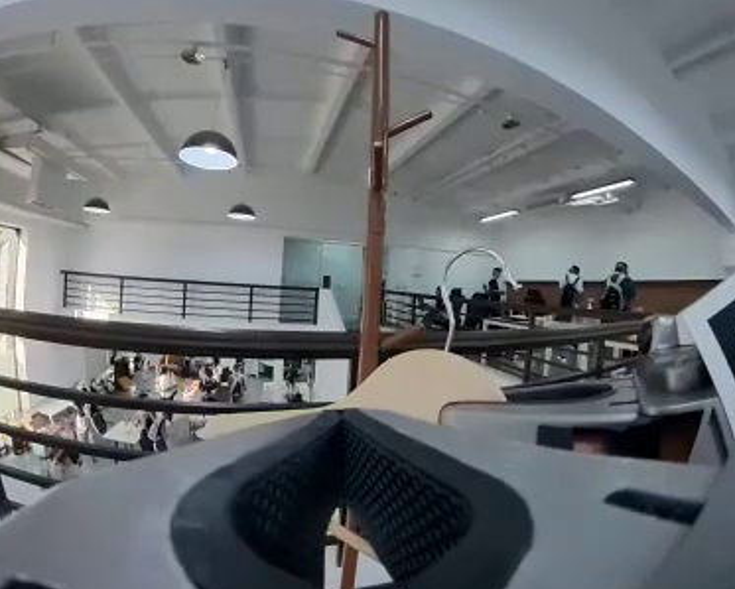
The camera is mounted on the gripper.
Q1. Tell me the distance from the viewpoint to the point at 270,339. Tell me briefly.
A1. From the lens, the point at 270,339 is about 0.82 metres away.

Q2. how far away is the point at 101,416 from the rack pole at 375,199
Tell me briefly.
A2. The estimated distance from the point at 101,416 to the rack pole at 375,199 is 7.43 metres.

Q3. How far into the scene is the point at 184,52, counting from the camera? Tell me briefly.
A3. The distance from the camera to the point at 184,52 is 1.68 metres.

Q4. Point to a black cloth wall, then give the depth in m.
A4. I don't see any black cloth wall in this image.

